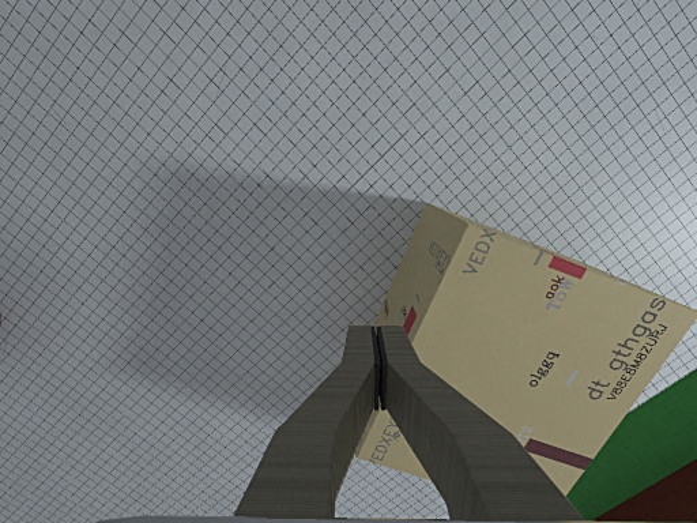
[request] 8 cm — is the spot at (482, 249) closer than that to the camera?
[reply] no
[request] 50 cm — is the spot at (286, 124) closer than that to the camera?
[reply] yes
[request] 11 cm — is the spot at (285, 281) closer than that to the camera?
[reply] no
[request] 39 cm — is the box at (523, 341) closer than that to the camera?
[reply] yes
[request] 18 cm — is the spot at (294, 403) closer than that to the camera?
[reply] no
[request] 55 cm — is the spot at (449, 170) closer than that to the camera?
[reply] yes
